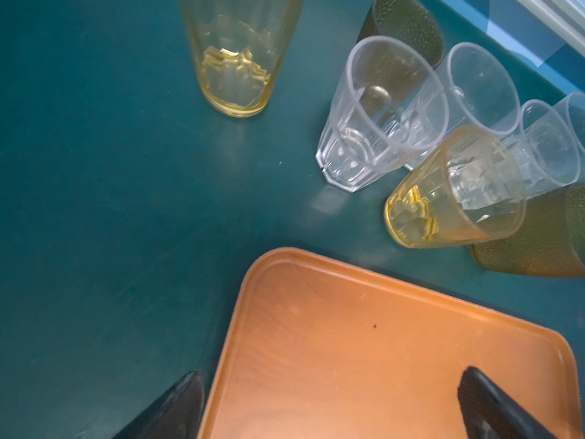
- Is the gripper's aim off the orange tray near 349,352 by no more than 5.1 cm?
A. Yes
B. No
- B. No
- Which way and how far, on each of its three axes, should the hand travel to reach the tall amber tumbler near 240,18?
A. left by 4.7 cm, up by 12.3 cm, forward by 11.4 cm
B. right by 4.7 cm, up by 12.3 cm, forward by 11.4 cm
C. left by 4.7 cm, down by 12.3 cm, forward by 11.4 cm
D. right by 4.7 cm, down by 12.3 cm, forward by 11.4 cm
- A. left by 4.7 cm, up by 12.3 cm, forward by 11.4 cm
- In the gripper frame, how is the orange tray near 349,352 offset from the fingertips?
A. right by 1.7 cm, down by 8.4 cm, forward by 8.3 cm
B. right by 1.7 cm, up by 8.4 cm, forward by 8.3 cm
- A. right by 1.7 cm, down by 8.4 cm, forward by 8.3 cm
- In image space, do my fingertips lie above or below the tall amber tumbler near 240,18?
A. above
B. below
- B. below
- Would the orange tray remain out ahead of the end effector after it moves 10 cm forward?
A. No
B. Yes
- A. No
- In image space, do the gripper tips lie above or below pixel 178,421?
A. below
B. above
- B. above
